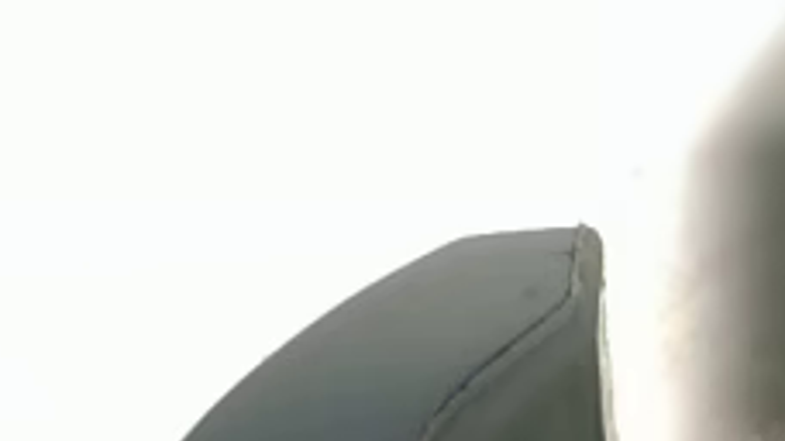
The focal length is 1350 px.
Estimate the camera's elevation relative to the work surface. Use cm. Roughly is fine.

approx. 16 cm

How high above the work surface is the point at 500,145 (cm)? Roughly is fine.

approx. 0 cm

